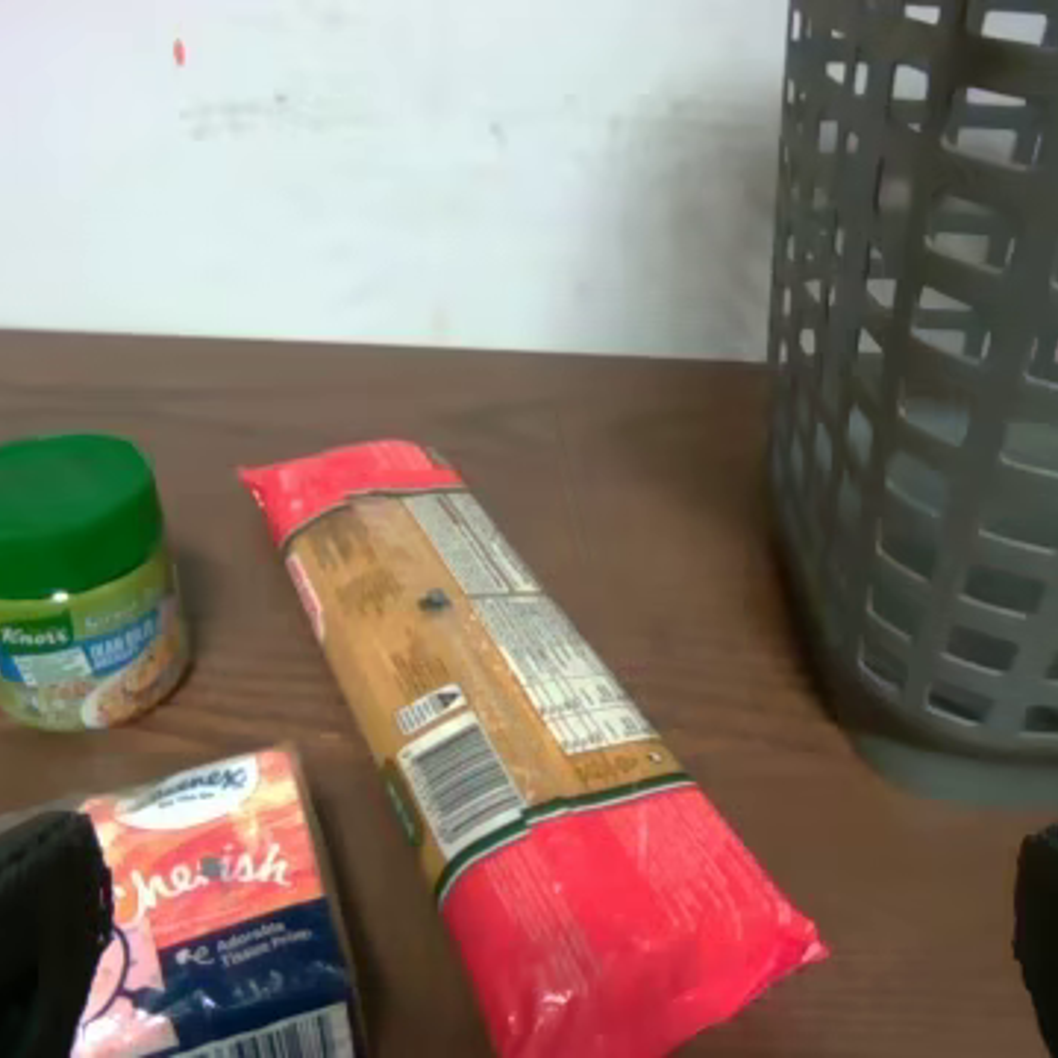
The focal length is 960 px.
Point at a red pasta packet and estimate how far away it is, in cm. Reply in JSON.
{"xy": [624, 924], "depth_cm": 23.9}
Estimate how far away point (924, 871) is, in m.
0.294
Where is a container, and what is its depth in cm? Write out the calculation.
Location: (42, 504)
Endpoints: (26, 438), (98, 726)
Size in pixels = √((98 - 26)² + (726 - 438)²) = 297 px
True size ≈ 9.9 cm
Distance from the camera = focal length · true size / size in pixels = 960 · 9.9 / 297 = 32.0 cm
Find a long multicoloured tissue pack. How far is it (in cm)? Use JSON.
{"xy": [224, 968], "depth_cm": 20.2}
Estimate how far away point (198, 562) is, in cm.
40.9
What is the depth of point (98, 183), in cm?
56.4
